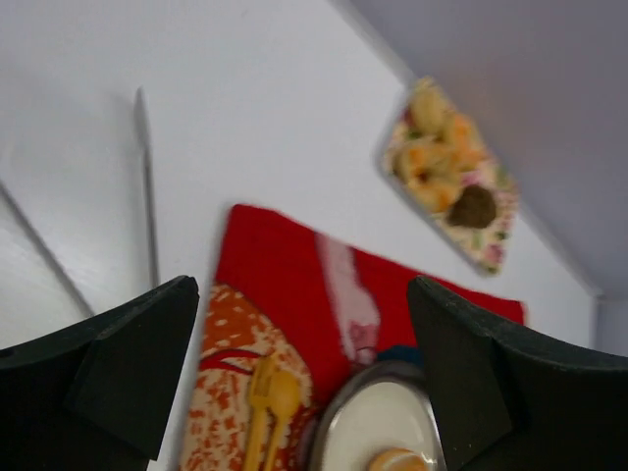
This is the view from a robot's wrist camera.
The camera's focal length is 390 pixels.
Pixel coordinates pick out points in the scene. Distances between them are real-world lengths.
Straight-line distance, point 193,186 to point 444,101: 453 mm.
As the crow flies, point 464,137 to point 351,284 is 326 mm.
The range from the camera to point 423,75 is 612 mm.
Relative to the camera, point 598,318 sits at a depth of 881 mm.
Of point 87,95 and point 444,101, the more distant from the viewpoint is point 444,101.
